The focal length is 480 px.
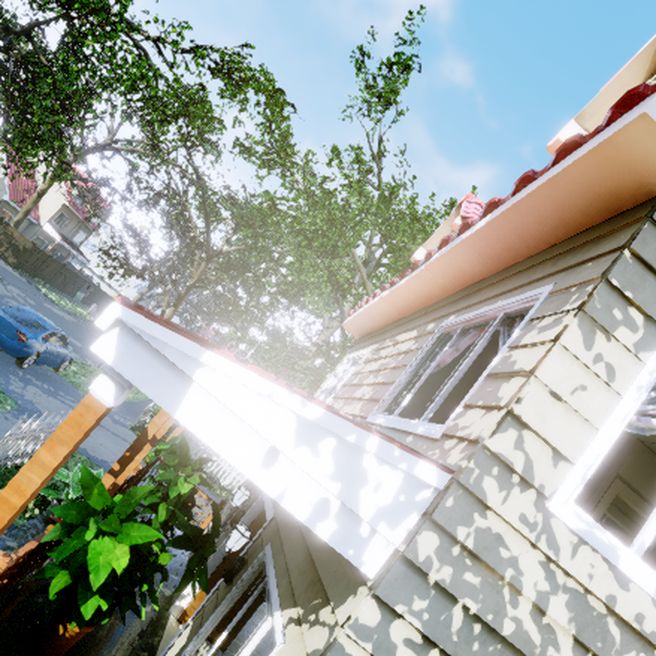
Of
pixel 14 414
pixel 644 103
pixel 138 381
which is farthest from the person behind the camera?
pixel 14 414

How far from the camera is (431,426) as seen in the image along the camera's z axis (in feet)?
11.4

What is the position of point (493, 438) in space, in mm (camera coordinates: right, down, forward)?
(927, 632, 2708)

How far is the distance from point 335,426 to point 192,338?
90cm

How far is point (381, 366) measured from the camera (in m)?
6.49

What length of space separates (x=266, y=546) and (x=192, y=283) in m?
18.3

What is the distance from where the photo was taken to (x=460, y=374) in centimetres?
392

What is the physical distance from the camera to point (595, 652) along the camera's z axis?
264 centimetres

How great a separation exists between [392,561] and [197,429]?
127 cm

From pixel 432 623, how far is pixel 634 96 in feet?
11.1

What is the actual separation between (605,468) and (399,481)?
4786mm

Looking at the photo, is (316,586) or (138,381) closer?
(138,381)

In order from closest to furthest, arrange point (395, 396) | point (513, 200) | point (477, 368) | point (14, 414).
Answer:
point (513, 200) → point (395, 396) → point (477, 368) → point (14, 414)

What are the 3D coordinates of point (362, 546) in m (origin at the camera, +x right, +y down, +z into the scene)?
(0.18, 1.19, 2.54)

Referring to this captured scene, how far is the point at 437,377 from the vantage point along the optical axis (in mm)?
6440

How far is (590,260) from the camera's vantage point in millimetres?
3307

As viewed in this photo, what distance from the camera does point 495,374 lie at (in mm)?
3192

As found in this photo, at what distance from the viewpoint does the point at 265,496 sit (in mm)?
6693

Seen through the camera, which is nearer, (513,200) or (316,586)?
(316,586)

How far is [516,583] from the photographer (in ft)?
8.58

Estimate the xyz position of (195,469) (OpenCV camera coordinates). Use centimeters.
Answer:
(-203, 218, 705)

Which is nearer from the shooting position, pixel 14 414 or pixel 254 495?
pixel 254 495

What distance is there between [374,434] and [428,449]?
79 cm
